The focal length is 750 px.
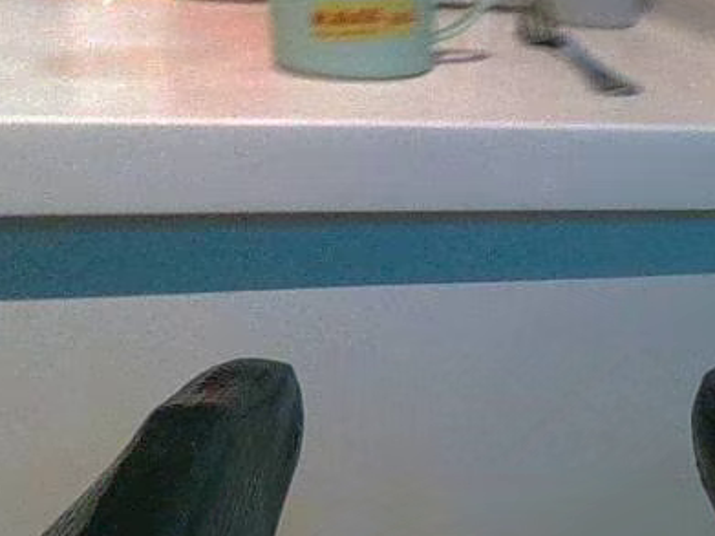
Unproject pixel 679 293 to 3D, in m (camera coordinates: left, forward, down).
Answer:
(-0.151, 0.335, 0.012)

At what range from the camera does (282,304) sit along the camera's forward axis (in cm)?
32.4

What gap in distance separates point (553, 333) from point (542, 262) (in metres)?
0.039

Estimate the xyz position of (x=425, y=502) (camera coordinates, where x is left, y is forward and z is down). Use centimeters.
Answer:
(-3.6, 38.3, 12.3)

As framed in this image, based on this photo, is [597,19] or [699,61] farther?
[597,19]

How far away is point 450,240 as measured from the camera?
31.5 cm

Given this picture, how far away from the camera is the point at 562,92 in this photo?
337 millimetres

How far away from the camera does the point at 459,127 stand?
0.921 feet

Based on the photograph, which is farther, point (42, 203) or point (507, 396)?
point (507, 396)

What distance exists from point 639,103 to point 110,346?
25.2cm

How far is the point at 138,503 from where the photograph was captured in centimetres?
6.6

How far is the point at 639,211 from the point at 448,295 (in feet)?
0.296

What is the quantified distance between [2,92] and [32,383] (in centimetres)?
12.0

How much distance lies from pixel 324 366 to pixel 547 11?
36.0 cm

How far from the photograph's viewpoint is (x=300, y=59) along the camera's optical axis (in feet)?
1.143

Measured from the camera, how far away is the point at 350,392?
0.348 meters

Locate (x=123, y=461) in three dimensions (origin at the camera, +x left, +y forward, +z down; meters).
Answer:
(0.022, 0.073, 0.019)

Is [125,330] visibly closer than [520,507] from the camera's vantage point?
Yes

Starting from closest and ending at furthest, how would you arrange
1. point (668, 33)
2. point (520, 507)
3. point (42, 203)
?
point (42, 203) < point (520, 507) < point (668, 33)

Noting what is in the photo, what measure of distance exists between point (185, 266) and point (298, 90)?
0.087 meters

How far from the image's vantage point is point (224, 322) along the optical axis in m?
0.326

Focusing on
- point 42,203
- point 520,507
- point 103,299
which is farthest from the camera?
point 520,507

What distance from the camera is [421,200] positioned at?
0.290 metres
